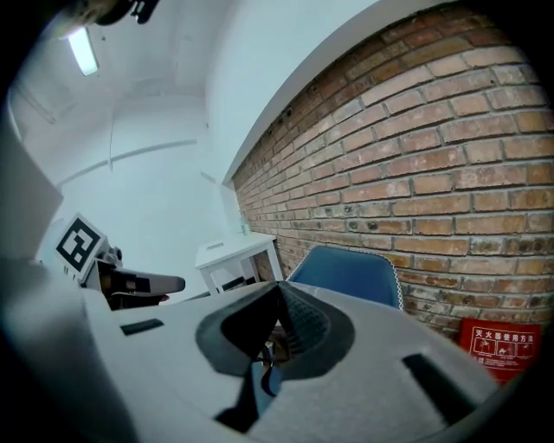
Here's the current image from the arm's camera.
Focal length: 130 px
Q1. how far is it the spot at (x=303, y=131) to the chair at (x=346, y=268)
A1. 57.0cm

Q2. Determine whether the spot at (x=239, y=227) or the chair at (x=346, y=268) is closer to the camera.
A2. The chair at (x=346, y=268)

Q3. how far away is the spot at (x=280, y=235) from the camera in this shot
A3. 93.0cm

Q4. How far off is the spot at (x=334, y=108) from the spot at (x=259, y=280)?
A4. 186.9cm

